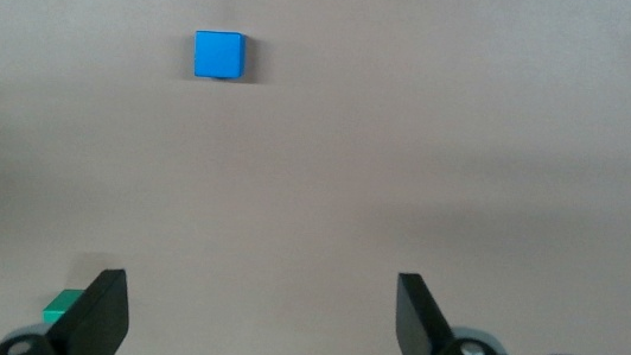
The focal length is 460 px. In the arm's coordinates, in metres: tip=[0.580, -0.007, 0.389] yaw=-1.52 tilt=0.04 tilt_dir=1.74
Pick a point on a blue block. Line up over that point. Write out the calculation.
Blue block: at (218, 50)
Where the gripper would land: (298, 127)
Gap right in the picture ≈ -0.082 m
Gap up in the picture ≈ 0.091 m
Picture right, in the arm's axes = (cos(yaw), sin(yaw)) = (cos(-1.52), sin(-1.52)) = (0.051, -0.999)
Picture up, in the arm's axes = (-sin(yaw), cos(yaw)) = (0.999, 0.051)
Move = gap right · picture right + gap up · picture up = -0.082 · (0.051, -0.999) + 0.091 · (0.999, 0.051) = (0.087, 0.087) m
New position = tip + move = (0.580, -0.007) + (0.087, 0.087) = (0.667, 0.080) m
Length of the move = √(0.087² + 0.087²) = 0.123 m
Lined up already (within 0.02 m)? 0.123 ≥ 0.02, so no
